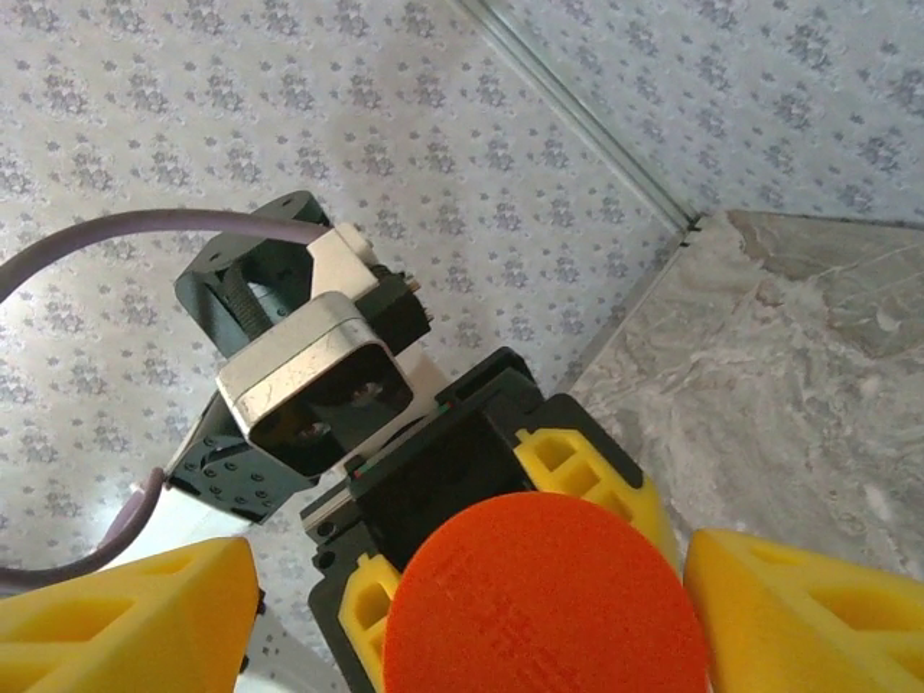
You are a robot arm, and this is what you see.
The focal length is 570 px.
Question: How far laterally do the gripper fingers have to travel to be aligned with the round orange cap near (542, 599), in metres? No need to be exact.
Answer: 0.01 m right

